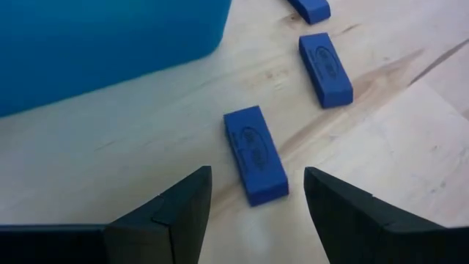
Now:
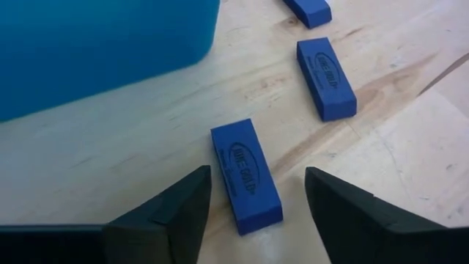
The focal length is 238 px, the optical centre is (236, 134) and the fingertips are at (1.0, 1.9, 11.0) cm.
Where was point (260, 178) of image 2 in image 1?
[268, 157]
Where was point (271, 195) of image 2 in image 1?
[278, 172]
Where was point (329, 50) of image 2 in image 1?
[328, 44]
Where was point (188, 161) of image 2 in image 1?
[202, 145]
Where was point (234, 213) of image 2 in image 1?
[246, 187]
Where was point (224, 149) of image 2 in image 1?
[236, 132]
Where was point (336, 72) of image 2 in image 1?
[335, 64]
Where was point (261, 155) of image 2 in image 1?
[269, 138]
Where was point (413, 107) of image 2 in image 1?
[404, 96]
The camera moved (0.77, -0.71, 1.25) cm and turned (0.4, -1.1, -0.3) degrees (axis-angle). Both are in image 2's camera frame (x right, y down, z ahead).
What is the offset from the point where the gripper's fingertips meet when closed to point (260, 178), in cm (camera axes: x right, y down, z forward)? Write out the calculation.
In image 1: (268, 157)
Lens distortion: small
With the camera's turn undone = (268, 157) rotated by (-0.4, 1.1, 0.3) degrees = (273, 159)
Shift in y = 159 - 178 = -19 px
Pixels from centre = 159 - 134 = 25 px
Depth = (focal length × move down - pixels from centre × move ahead) / shift = (238 × (-0.71) - 25 × 1.25) / (-19) = (-168.98 - 31.25) / (-19) = -200.23 / (-19) = 10.5 cm
Right of the camera = (x - centre x) × depth / focal length = (260 - 236) × 10.5 / 238 = 1.1 cm
Down from the camera = (y - centre y) × depth / focal length = (178 - 134) × 10.5 / 238 = 1.9 cm
Offset = (right, down, depth) - fingertips = (1.1, 1.9, 10.5) - (1.0, 1.9, 11.0) = (0.1, 0.0, -0.5) cm
Between the fingers? yes
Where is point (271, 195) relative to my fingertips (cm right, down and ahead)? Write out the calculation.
In image 1: (278, 172)
Lens distortion: small
With the camera's turn undone = (278, 172) rotated by (-0.4, 1.1, 0.3) degrees = (283, 174)
Shift in y = 174 - 195 = -21 px
Pixels from centre = 174 - 134 = 40 px
Depth = (focal length × move down - pixels from centre × move ahead) / shift = (238 × (-0.71) - 40 × 1.25) / (-21) = (-168.98 - 50) / (-21) = -218.98 / (-21) = 10.4 cm
Right of the camera = (x - centre x) × depth / focal length = (271 - 236) × 10.4 / 238 = 1.5 cm
Down from the camera = (y - centre y) × depth / focal length = (195 - 134) × 10.4 / 238 = 2.7 cm
Offset = (right, down, depth) - fingertips = (1.5, 2.7, 10.4) - (1.0, 1.9, 11.0) = (0.5, 0.8, -0.6) cm
Between the fingers? yes
